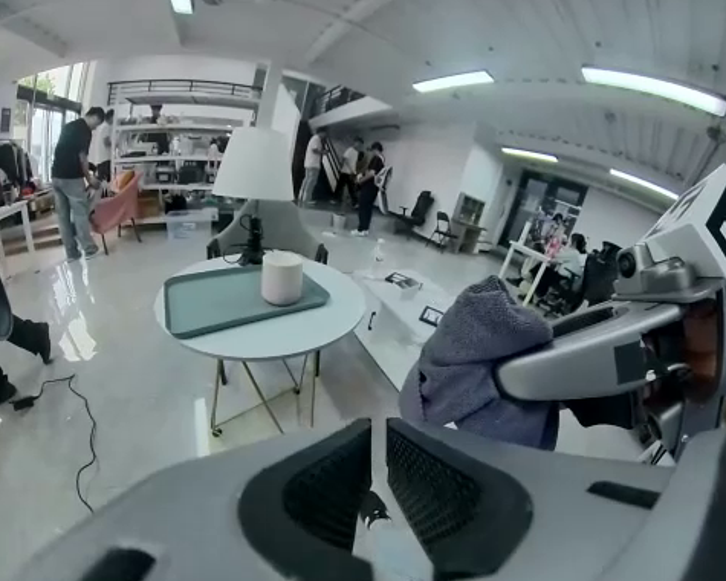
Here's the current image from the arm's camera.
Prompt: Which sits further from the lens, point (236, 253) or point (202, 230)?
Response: Point (202, 230).

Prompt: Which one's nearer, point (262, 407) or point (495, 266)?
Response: Point (262, 407).

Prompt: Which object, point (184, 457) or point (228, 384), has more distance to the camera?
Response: Point (228, 384).

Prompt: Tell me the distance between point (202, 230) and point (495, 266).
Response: Approx. 5324 mm.

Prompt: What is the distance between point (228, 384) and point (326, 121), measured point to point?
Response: Approx. 6269 mm.

